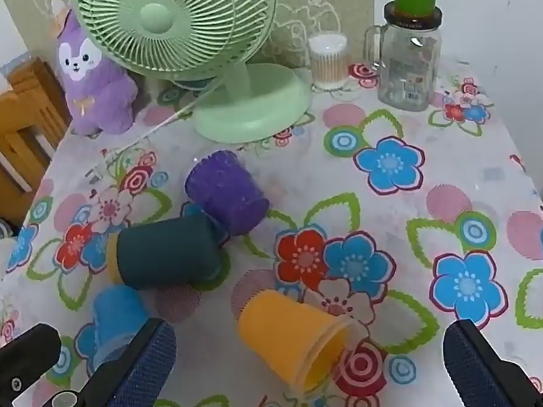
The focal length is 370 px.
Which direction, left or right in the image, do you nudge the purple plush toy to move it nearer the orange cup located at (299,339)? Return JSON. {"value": "right"}
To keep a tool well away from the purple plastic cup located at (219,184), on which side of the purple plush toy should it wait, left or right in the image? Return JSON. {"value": "left"}
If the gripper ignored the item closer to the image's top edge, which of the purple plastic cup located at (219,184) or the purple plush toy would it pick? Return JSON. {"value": "the purple plastic cup"}
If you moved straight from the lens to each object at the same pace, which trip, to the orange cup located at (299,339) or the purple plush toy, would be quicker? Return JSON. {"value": "the orange cup"}
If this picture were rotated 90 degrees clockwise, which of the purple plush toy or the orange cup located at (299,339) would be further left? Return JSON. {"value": "the orange cup"}
